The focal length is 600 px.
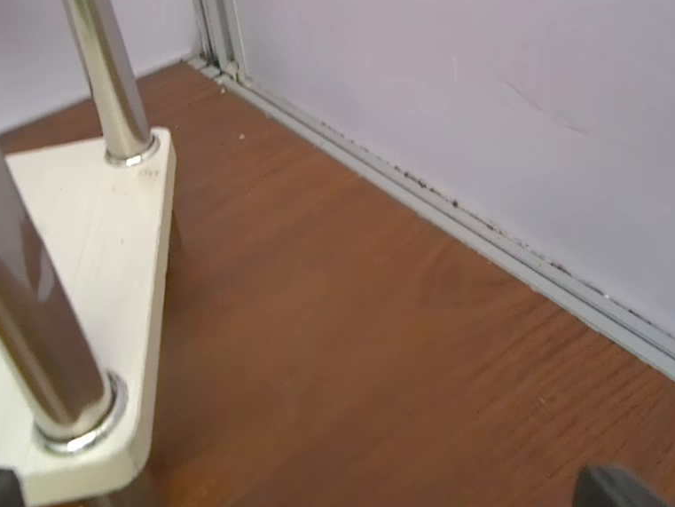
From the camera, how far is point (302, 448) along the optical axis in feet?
0.894

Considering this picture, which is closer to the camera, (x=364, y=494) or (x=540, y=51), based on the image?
(x=364, y=494)

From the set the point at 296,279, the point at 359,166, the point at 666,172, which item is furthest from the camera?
the point at 359,166

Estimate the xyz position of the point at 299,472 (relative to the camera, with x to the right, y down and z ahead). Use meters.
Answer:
(-0.018, 0.083, 0.264)

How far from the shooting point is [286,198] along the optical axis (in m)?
0.423

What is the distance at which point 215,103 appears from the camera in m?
0.536

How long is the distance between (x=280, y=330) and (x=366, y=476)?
0.088m

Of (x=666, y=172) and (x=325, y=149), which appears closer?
(x=666, y=172)

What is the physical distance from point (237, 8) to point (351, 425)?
37.5 centimetres

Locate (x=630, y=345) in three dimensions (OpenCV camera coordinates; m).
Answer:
(0.140, 0.039, 0.324)

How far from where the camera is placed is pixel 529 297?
0.348m

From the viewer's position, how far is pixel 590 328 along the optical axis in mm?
332

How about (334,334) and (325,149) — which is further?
(325,149)

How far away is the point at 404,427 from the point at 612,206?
0.162m

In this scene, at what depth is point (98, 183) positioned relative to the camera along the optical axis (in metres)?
0.295

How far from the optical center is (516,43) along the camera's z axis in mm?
337

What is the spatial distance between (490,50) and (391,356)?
6.83 inches

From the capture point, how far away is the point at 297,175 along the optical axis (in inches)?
17.47

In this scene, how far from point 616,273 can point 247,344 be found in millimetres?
205

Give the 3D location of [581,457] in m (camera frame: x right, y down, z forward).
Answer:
(0.098, 0.076, 0.276)

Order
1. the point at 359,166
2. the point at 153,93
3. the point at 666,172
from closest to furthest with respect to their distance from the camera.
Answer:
the point at 666,172
the point at 359,166
the point at 153,93

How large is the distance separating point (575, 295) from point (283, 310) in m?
0.159

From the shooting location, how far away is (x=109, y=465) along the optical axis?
0.623ft
